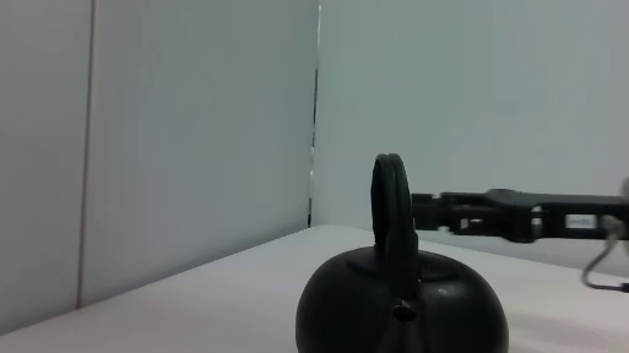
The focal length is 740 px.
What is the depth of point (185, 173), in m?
0.744
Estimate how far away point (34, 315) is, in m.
0.596
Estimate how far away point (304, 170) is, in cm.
95.1
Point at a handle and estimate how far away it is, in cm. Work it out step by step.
Location: (391, 204)
Opposite edges: (385, 155), (403, 299)
Size in pixels = √((403 − 385)² + (299 − 155)²) = 145 px
Real size ≈ 8.2 cm
Distance = focal length × real size ÷ size in pixels = 740 × 8.2 ÷ 145 = 41.8 cm
